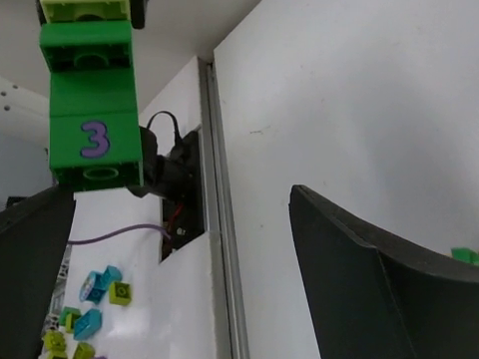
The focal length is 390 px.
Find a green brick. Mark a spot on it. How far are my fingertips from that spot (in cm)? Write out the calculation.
Where the fingertips would meet: pixel (179, 191), depth ~ 14.9 cm
Green brick: pixel (72, 46), depth ~ 13.6 cm
Ahead = object depth - fingertip depth = 13.6 - 14.9 = -1.3 cm
Right of the fingertips ~ -3.7 cm
Down from the fingertips ~ -5.2 cm
Total distance = sqrt(ahead**2 + right**2 + down**2) = sqrt((-1.3)**2 + (-3.7)**2 + (-5.2)**2) = 6.5 cm
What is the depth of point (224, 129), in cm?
62.3
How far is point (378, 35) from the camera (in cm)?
44.4
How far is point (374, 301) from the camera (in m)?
0.076
